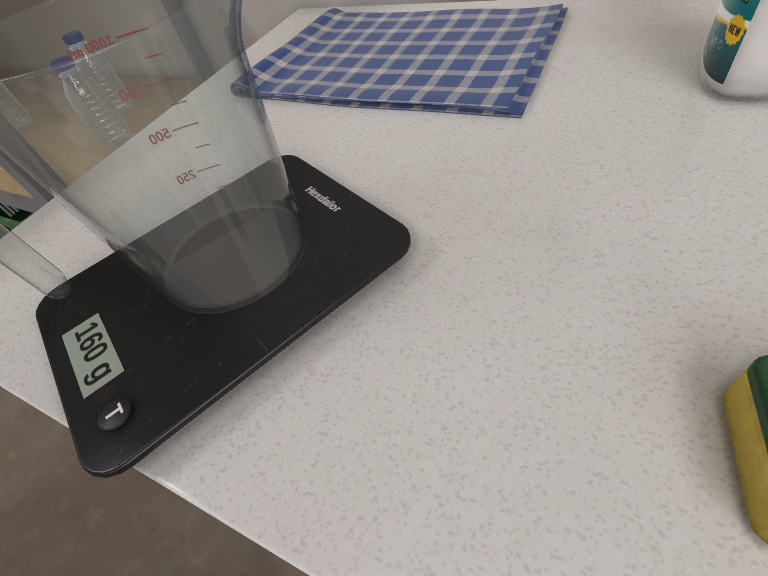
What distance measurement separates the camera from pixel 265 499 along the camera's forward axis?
0.198 m

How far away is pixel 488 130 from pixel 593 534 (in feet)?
0.980

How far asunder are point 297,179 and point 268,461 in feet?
0.687

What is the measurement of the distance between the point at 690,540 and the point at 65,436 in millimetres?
1646

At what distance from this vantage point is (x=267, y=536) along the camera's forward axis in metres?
0.188

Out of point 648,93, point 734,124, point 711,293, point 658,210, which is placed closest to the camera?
point 711,293

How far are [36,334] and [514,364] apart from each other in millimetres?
324

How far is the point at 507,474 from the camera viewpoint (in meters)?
0.186

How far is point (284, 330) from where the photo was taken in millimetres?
236

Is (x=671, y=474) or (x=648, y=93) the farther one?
(x=648, y=93)

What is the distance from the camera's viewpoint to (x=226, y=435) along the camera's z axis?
0.728ft

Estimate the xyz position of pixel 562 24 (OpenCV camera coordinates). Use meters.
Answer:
(0.192, -0.284, 0.451)

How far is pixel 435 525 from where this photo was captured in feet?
0.586

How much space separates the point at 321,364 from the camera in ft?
0.784

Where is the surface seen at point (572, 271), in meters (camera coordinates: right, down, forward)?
(0.112, -0.010, 0.248)

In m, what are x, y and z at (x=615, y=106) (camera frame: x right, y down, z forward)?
(0.190, -0.149, 0.344)

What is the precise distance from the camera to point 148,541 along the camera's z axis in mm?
1070

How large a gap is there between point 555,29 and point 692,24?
0.409 ft

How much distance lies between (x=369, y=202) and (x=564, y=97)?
0.201m

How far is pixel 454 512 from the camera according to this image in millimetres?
180

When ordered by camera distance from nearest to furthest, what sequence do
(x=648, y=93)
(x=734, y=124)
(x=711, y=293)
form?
(x=711, y=293) < (x=734, y=124) < (x=648, y=93)

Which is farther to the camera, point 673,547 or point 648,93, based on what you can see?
point 648,93

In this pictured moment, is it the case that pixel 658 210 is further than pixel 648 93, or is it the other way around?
pixel 648 93
